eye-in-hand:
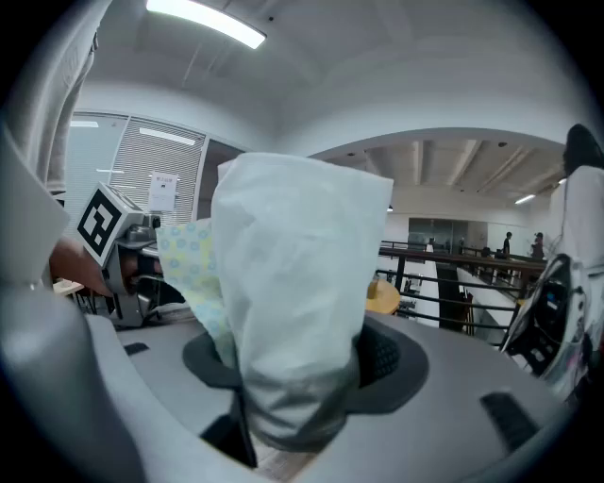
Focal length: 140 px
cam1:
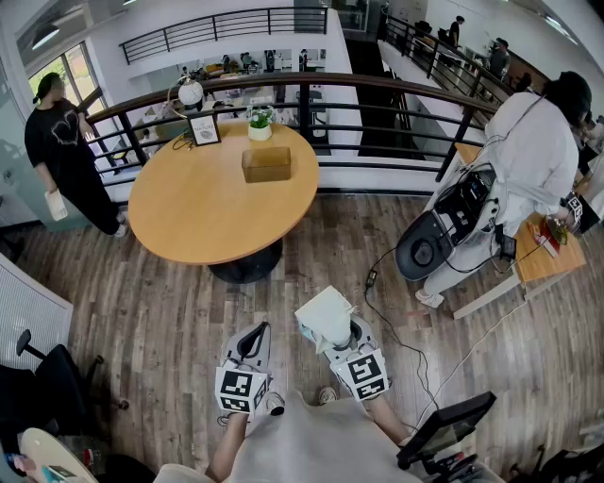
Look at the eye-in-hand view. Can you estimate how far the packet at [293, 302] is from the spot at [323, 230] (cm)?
3.8

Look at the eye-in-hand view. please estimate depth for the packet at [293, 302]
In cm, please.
6.6

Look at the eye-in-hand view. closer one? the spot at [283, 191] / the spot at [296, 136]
spot at [283, 191]

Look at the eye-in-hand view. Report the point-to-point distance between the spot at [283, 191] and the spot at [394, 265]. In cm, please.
583.4

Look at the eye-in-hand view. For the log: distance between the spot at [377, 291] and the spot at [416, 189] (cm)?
566.4

